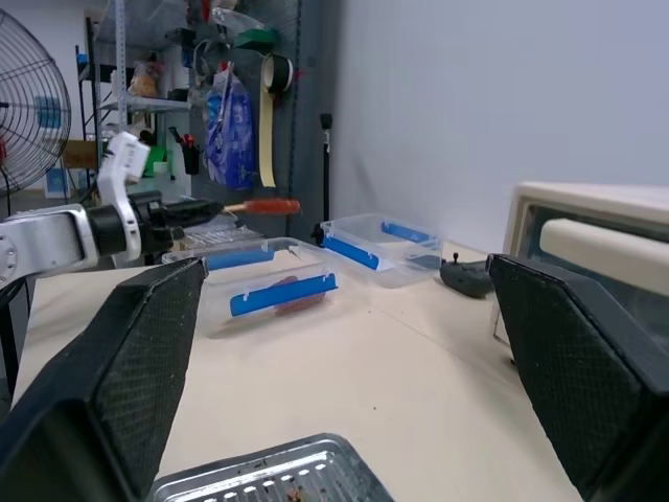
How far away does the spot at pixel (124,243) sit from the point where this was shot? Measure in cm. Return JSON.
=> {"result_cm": 42.7}
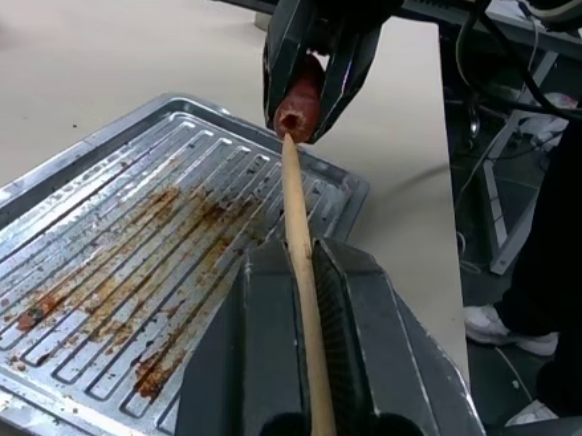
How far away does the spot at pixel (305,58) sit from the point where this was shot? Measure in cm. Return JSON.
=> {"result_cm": 19.0}
